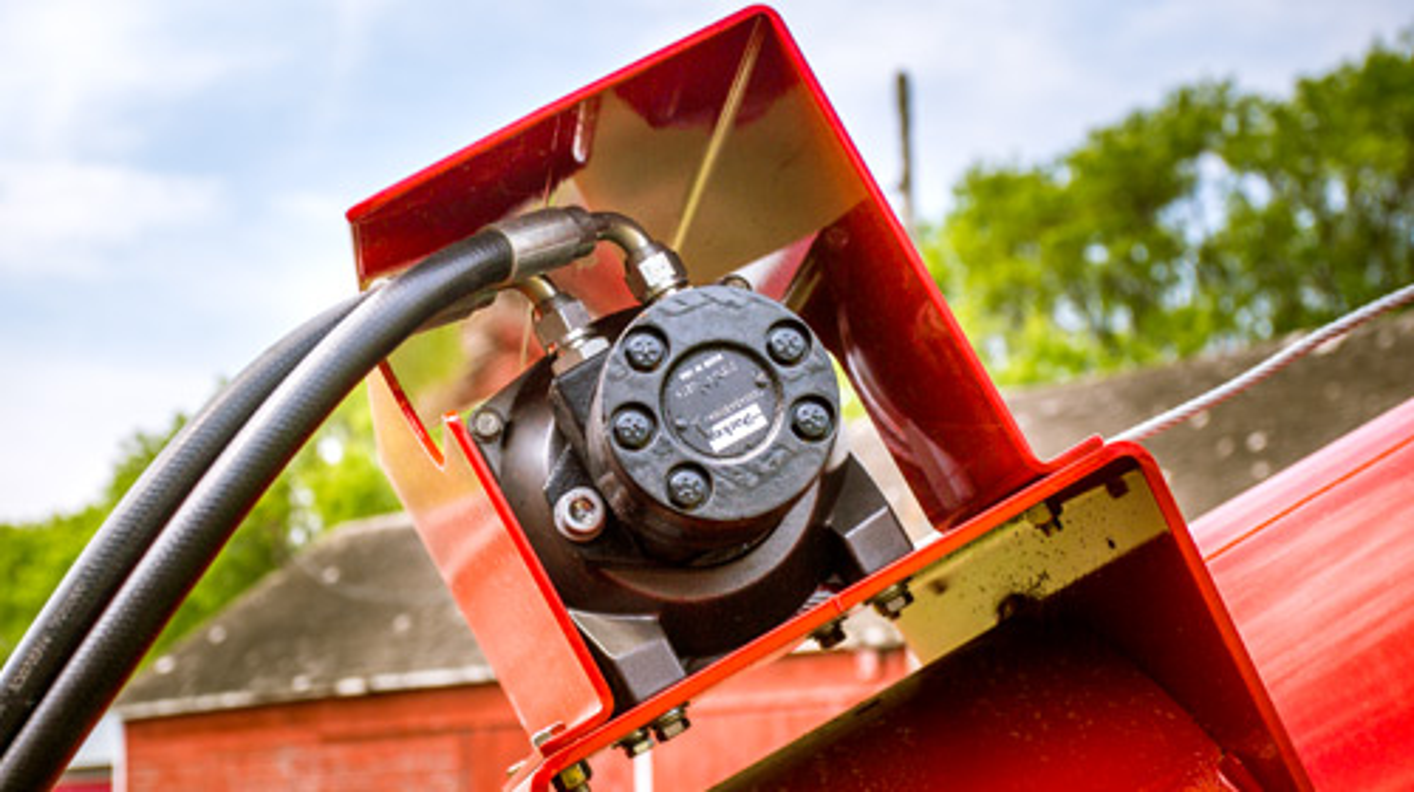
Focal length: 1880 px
The black metal housing — depth?
about 0.744 m
I'm wondering whether the black metal housing is less wide than 0.3 m. (yes/no)
yes
